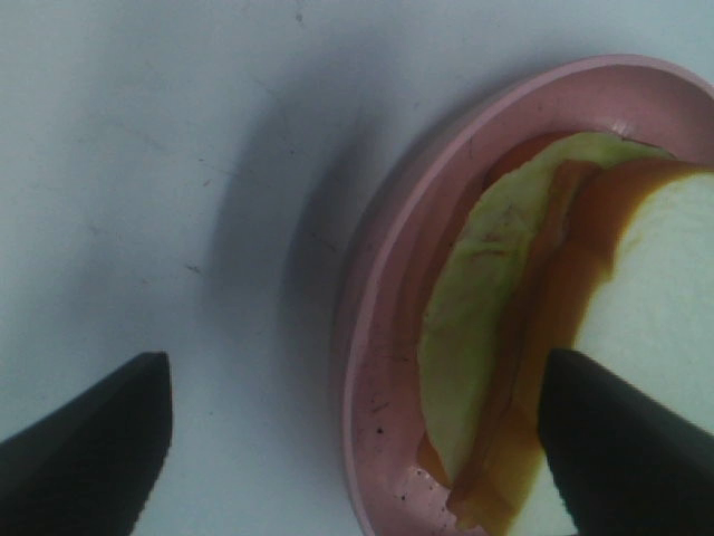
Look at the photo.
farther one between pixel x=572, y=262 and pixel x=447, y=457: pixel x=447, y=457
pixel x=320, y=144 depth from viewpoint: 172 mm
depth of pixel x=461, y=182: 182 mm
